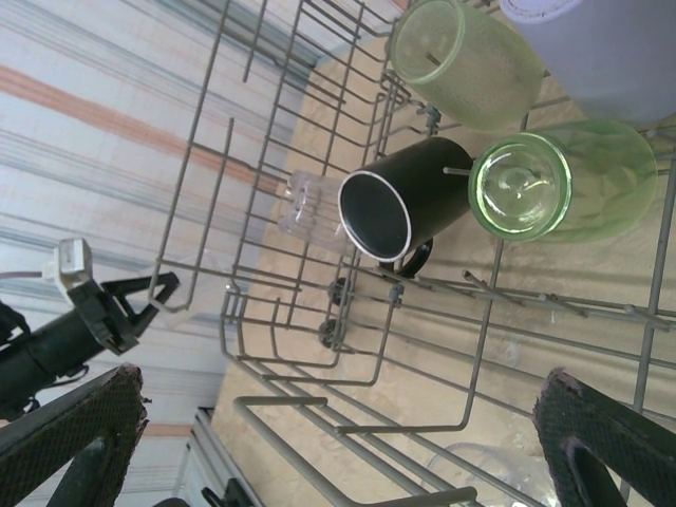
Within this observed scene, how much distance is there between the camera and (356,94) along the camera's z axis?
0.586 metres

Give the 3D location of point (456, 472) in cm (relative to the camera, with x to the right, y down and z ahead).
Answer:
(9.5, 17.4, 32.4)

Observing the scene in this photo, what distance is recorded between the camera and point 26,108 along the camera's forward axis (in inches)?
24.76

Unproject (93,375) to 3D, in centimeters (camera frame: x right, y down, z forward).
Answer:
(-42.5, 21.9, 72.5)

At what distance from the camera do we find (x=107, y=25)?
670 mm

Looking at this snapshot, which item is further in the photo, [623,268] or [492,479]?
[623,268]

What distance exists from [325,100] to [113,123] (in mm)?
360

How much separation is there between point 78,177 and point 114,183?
53 millimetres

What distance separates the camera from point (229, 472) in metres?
0.656

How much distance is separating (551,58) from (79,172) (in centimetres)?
70.1

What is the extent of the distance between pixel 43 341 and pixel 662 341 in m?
0.525

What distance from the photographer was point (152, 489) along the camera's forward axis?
0.809 m

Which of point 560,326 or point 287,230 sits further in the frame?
point 287,230

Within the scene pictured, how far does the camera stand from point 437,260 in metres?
0.428

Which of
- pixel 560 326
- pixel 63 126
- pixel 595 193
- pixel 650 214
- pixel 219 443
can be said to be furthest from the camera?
pixel 219 443

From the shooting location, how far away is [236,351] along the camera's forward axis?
76.5 cm

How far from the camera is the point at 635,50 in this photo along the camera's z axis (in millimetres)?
210

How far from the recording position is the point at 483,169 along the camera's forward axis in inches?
10.17

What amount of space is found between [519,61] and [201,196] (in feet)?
2.039

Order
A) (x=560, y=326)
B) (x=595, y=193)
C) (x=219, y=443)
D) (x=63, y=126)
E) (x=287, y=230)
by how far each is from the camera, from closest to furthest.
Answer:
(x=595, y=193), (x=560, y=326), (x=287, y=230), (x=63, y=126), (x=219, y=443)

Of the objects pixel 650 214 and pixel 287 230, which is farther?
pixel 287 230

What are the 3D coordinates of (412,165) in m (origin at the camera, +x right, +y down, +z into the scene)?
(0.061, -0.068, 0.329)

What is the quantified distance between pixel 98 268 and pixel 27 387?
13.20 inches
